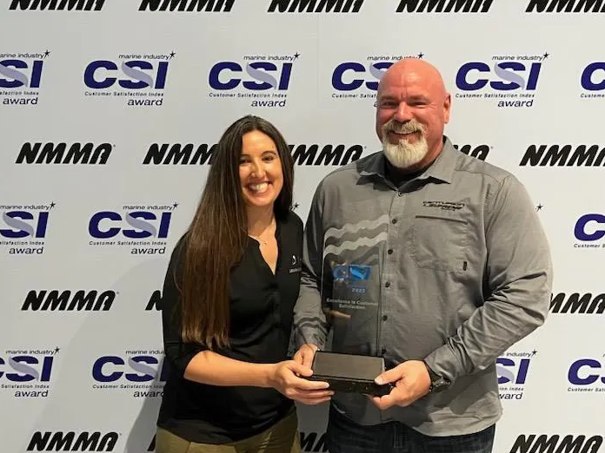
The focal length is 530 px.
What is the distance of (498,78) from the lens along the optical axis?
1841mm

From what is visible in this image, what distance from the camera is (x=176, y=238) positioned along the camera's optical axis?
6.40 feet

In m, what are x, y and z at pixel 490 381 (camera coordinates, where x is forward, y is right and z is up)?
(1.38, 0.49, -0.41)

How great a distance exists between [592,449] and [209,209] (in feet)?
5.56

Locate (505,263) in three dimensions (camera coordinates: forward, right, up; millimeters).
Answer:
(1266, 488, -89)

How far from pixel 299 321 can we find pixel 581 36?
4.56ft

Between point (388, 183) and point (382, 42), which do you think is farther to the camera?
point (382, 42)

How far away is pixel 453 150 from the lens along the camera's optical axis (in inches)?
54.8

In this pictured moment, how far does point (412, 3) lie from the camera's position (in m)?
1.82

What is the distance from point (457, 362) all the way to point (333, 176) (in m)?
0.61

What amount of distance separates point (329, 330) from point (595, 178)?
1.16m

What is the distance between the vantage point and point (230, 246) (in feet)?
4.43

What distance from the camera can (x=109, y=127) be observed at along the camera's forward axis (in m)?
1.90

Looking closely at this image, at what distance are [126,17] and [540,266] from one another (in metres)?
1.57

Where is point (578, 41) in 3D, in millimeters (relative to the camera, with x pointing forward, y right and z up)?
(1817, 955, 642)

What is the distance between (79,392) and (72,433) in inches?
6.7

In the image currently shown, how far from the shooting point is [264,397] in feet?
4.77

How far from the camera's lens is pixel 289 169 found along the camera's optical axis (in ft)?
4.79

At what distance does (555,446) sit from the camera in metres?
1.96

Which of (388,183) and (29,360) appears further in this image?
(29,360)

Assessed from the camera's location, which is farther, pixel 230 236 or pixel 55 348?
pixel 55 348
